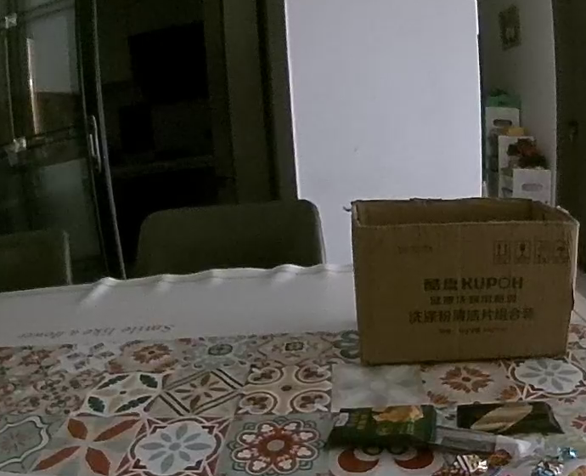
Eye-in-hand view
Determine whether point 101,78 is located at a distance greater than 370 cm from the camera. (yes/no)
no
